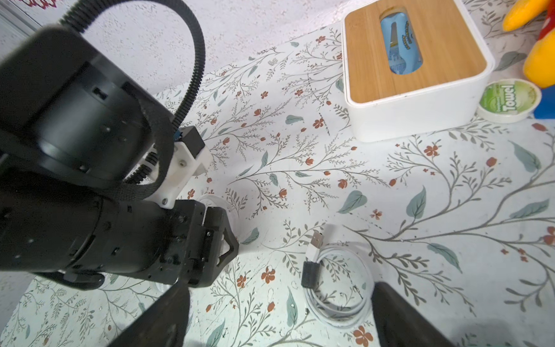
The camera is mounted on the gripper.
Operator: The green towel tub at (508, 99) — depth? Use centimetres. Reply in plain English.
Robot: The green towel tub at (508, 99) lies at roughly 20.4 centimetres from the camera.
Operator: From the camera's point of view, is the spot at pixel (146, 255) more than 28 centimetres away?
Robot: No
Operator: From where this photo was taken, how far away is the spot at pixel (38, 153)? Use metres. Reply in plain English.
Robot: Seen from the camera, the spot at pixel (38, 153) lies at a depth of 0.100 metres.
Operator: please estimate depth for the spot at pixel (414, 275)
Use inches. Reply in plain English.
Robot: Measured from the camera, the spot at pixel (414, 275) is 7.2 inches away.
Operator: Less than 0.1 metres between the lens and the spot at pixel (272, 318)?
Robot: No
